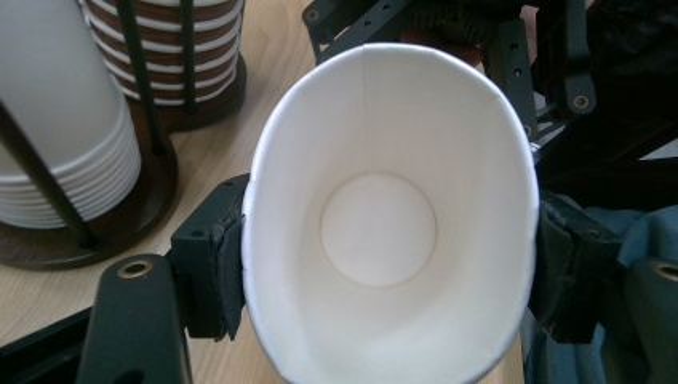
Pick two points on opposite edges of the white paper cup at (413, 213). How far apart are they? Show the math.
True size ≈ 6.6 cm
Edge pixels: (245, 213), (536, 213)
Size in pixels = 536 - 245 = 291 px
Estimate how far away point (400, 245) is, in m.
0.12
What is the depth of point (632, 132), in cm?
29.0
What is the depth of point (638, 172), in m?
0.28
